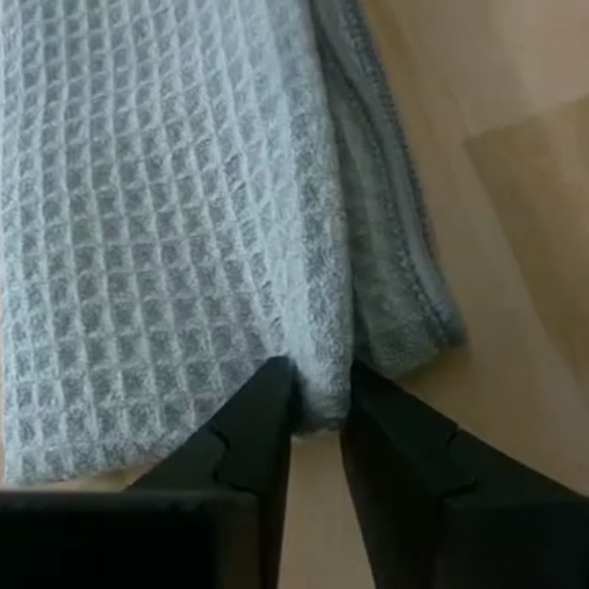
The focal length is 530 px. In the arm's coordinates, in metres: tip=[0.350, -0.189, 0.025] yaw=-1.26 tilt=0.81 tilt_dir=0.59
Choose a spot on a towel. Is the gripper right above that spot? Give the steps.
Towel: pixel (210, 221)
Where the gripper would land: (316, 393)
Gap right in the image ≈ -0.023 m
Gap up in the image ≈ 0.043 m
Image right, in the arm's axes = (cos(yaw), sin(yaw)) = (cos(-1.26), sin(-1.26)) = (0.306, -0.952)
Image up, in the arm's axes = (-sin(yaw), cos(yaw)) = (0.952, 0.306)
Move = gap right · image right + gap up · image up = -0.023 · (0.306, -0.952) + 0.043 · (0.952, 0.306) = (0.034, 0.035) m
Goal = tip + move = (0.350, -0.189) + (0.034, 0.035) = (0.384, -0.154) m
Distance to move = √(0.034² + 0.035²) = 0.049 m
Lined up (within 0.02 m)? 0.049 ≥ 0.02, so no
